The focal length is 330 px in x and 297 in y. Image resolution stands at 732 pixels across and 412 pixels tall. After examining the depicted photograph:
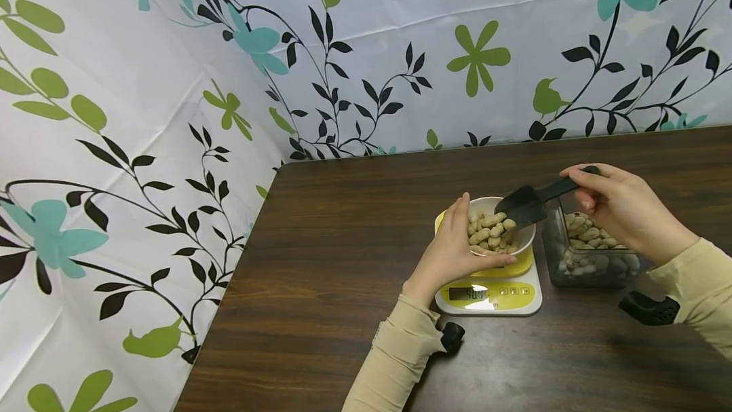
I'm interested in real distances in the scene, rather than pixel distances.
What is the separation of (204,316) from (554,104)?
0.746 metres

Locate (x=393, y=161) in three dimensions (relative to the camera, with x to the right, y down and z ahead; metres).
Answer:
(0.063, -0.111, 0.739)

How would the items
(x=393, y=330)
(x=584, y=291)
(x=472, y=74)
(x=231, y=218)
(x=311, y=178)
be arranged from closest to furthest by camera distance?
(x=393, y=330) < (x=584, y=291) < (x=472, y=74) < (x=231, y=218) < (x=311, y=178)

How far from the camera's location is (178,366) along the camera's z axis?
0.514 meters

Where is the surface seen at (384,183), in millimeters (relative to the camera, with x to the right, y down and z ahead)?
(40, -53, 695)

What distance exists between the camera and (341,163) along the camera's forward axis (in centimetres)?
77.7

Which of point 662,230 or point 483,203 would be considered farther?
point 483,203

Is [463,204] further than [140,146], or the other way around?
[140,146]

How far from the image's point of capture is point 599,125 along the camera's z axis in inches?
24.03

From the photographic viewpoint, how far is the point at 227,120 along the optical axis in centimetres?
65.0

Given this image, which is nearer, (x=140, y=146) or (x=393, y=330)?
(x=393, y=330)

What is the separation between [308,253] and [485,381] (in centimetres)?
37.0

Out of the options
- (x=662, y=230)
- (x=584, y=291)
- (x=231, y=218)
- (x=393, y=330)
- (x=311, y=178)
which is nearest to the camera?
(x=662, y=230)

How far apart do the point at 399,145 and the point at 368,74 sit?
0.602 feet

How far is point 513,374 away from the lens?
39.6cm

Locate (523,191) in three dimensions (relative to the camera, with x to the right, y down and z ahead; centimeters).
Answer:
(20.8, -2.2, 41.8)

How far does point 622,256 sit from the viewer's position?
1.318 ft

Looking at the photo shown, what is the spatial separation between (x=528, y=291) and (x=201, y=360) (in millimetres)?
517

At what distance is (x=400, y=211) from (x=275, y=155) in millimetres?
358

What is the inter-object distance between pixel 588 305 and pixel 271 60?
662 millimetres

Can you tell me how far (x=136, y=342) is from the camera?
0.469 m

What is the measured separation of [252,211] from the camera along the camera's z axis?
2.296 feet

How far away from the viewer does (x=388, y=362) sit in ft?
1.180
